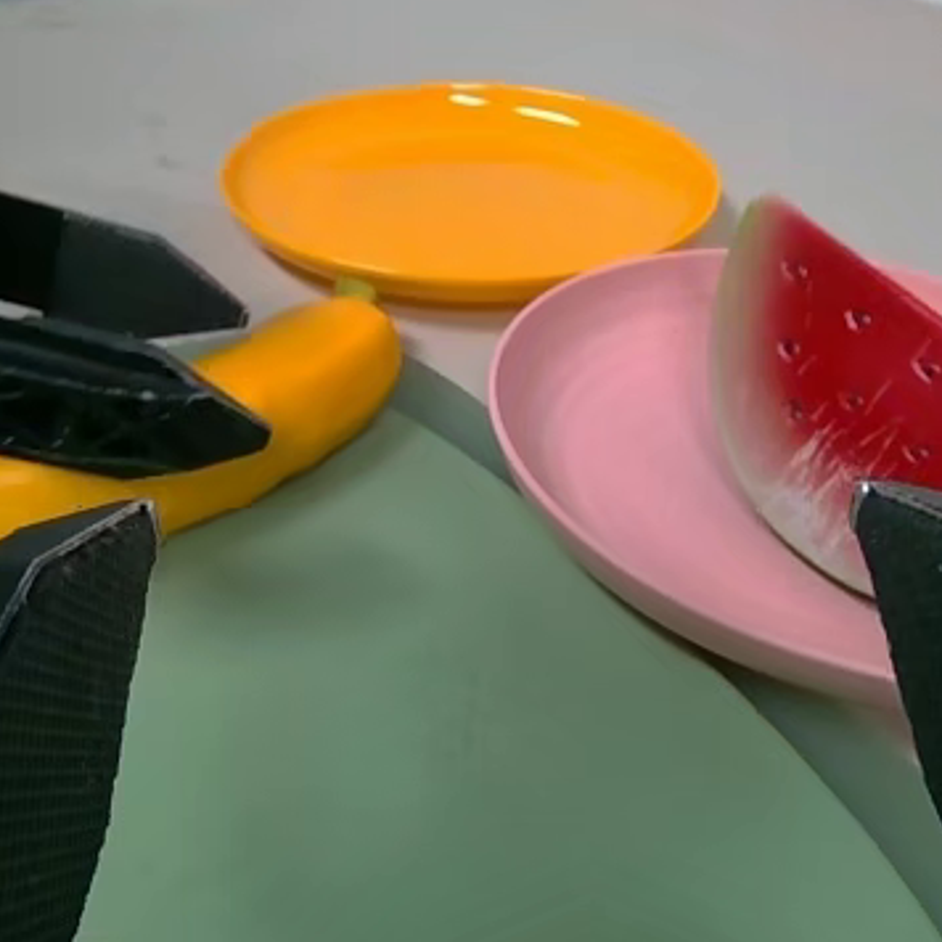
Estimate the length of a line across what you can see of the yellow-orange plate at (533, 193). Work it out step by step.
Real span ~ 19.0 cm
Endpoints: (226, 193), (718, 193)
Span in pixels = 718 - 226 = 492 px
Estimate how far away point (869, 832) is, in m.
0.196
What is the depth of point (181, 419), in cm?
21.1
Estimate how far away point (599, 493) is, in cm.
26.8
